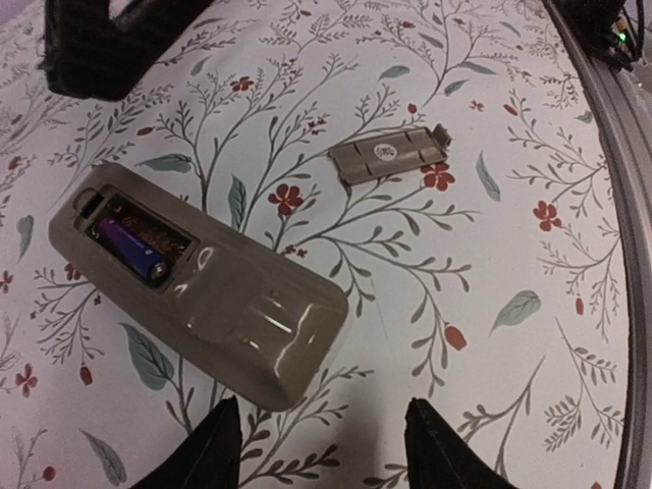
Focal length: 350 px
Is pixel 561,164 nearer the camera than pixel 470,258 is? No
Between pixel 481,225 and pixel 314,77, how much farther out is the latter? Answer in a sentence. With pixel 481,225 set to zero depth, pixel 314,77 sits at 43 mm.
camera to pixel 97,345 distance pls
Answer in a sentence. From the viewpoint of this photo, pixel 97,345 is 117 mm away.
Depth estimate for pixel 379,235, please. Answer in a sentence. From the look of it, pixel 379,235 is 144 mm from the camera.
